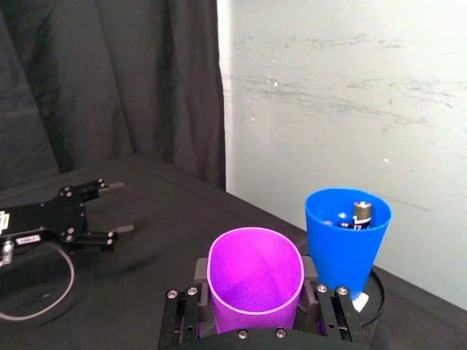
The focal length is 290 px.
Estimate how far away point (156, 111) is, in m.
0.843
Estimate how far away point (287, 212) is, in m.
0.925
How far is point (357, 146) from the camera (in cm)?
67.9
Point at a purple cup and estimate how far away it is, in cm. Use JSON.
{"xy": [255, 265], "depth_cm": 17.1}
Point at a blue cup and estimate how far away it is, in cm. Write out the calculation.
Position in the image: (343, 253)
Edges: (307, 225), (376, 252)
Size in pixels = √((376 - 307)² + (252 - 225)²) = 74 px
True size ≈ 5.3 cm
Depth = focal length × true size / size in pixels = 290 × 5.3 / 74 = 20.8 cm
